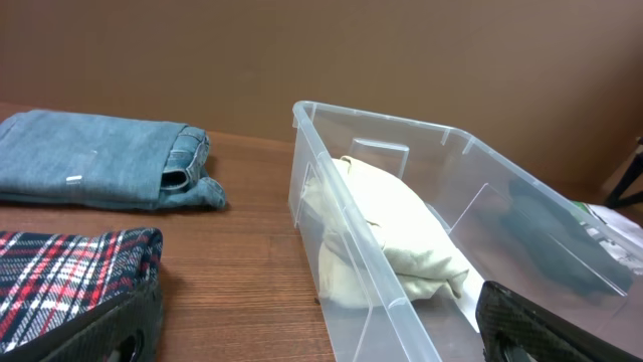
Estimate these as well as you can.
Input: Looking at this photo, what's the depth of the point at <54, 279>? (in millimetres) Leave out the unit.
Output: 209
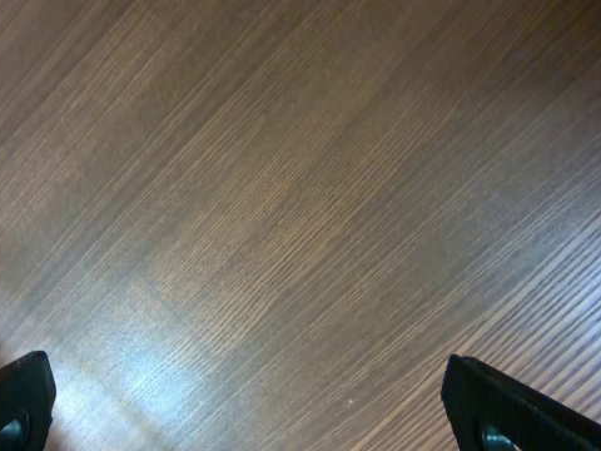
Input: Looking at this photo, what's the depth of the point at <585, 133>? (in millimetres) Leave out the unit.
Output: 303
